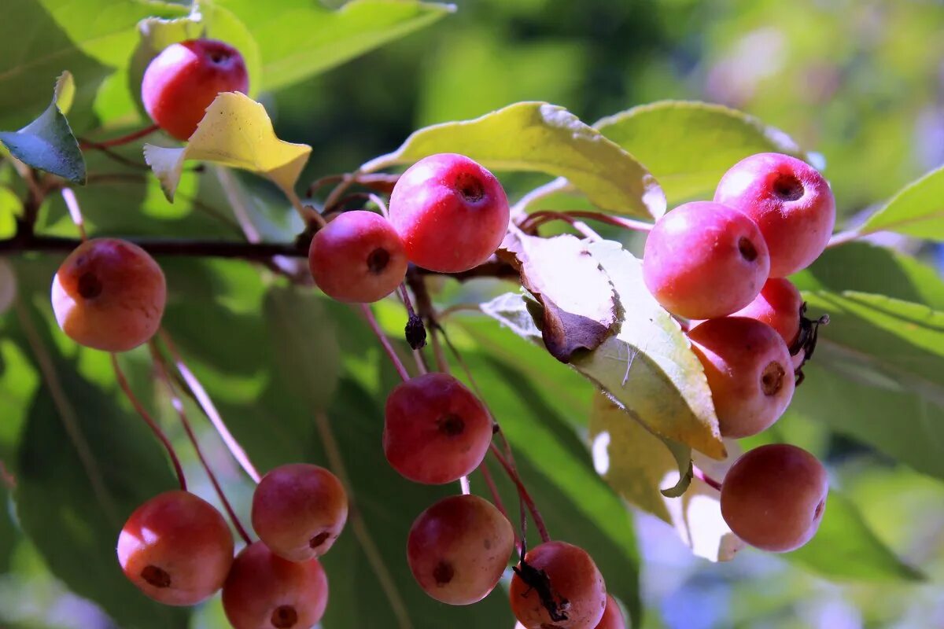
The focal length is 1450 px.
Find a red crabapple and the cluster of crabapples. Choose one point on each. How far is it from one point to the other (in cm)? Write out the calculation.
Red crabapple: pixel (783, 207), depth ≈ 21.7 cm
Cluster of crabapples: pixel (750, 328), depth ≈ 20.3 cm
Difference across the image ≈ 2.0 cm
Depth difference = 21.7 - 20.3 = 1.4 cm
Distance = √(difference across the image² + depth difference²) = √(2.0² + 1.4²) = 2.4 cm
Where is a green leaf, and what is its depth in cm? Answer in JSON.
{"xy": [542, 154], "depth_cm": 24.4}
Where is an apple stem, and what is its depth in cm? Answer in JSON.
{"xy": [193, 440], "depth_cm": 25.0}
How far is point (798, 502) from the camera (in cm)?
21.8
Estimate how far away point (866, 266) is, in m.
0.292
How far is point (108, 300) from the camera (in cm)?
22.1
